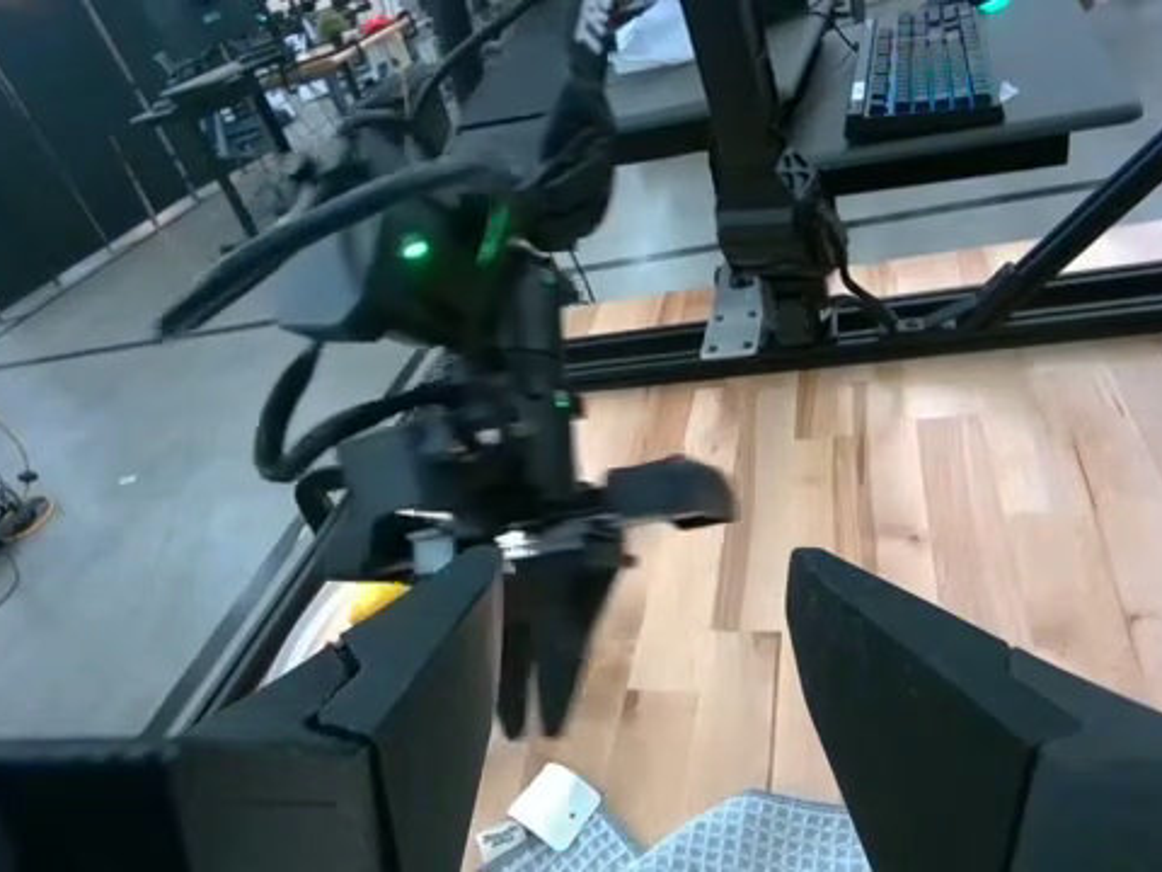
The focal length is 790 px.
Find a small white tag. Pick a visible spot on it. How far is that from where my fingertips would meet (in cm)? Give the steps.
Where the fingertips would meet: at (648, 580), depth ≈ 11.0 cm
Small white tag: at (555, 807), depth ≈ 40.6 cm
Forward = object depth - fingertip depth = 40.6 - 11.0 = 29.6 cm
Right of the fingertips ≈ -2.1 cm
Down from the fingertips ≈ 17.1 cm
Distance = √(forward² + right² + down²) = √(29.6² + (-2.1)² + 17.1²) = 34.2 cm
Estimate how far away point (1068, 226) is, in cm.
54.9
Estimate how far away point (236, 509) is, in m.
2.360
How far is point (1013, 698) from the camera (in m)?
0.064
